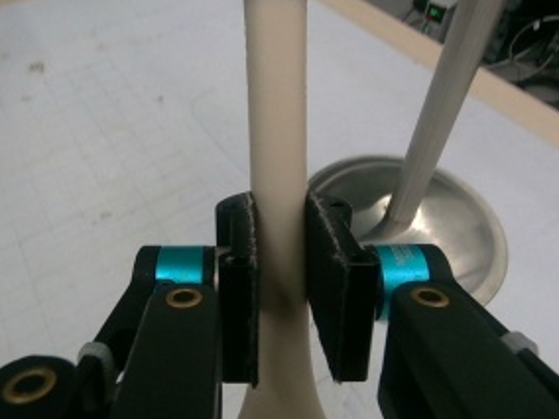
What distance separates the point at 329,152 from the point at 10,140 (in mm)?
285

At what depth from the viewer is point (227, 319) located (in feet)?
0.245

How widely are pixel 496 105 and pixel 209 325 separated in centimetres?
43.3

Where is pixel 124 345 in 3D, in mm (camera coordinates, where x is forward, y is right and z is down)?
(69, -26, 23)

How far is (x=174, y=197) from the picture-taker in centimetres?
32.8

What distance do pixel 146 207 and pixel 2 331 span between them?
12.7cm

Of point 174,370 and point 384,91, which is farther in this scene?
point 384,91

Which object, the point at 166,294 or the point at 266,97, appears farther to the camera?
the point at 266,97

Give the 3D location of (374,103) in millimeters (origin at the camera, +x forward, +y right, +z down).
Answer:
(409, 87, -99)

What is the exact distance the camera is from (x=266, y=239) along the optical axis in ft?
0.317

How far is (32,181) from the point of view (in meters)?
0.334

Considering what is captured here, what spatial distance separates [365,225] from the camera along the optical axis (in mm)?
311

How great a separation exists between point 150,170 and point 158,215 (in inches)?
1.95

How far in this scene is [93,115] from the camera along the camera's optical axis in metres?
0.389

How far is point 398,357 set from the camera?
2.76 inches

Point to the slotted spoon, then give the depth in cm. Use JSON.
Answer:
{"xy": [276, 126], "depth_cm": 9.2}

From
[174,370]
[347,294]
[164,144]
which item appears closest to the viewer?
[174,370]

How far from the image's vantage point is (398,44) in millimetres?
476
